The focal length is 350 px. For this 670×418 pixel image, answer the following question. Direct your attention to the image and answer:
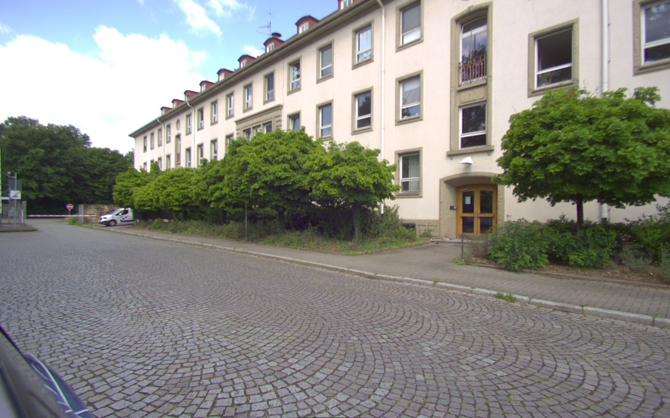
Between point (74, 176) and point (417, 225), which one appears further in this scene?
point (74, 176)

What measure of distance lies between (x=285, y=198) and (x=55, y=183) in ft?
257

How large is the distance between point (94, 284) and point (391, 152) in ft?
43.3

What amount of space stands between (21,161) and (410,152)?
82355mm

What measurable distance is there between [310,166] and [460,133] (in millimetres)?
6594

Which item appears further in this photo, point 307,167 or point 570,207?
point 307,167

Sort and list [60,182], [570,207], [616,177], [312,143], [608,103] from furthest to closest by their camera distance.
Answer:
[60,182], [312,143], [570,207], [608,103], [616,177]

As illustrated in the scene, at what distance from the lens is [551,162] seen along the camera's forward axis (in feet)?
26.4

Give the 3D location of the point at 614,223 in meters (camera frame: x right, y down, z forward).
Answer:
(8.24, 0.45, 10.06)

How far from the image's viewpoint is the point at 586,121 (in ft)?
24.9

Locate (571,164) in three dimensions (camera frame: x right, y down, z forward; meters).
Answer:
(5.23, -0.91, 7.55)

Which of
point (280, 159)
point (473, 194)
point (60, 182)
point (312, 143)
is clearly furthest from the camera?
point (60, 182)

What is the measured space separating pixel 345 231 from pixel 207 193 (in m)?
8.93

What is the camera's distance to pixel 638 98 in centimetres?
721

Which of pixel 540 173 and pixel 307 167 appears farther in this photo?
pixel 307 167

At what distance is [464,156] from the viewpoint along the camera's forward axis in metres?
14.4

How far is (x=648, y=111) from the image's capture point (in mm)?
7305

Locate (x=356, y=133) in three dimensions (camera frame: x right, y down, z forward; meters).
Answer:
(1.44, -3.88, 18.73)

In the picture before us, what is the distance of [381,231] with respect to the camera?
1569cm

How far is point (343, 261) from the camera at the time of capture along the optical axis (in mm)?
10775

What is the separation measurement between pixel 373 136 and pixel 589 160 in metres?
11.4

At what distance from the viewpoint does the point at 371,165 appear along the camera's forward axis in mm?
12163

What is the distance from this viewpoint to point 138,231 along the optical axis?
2789 cm
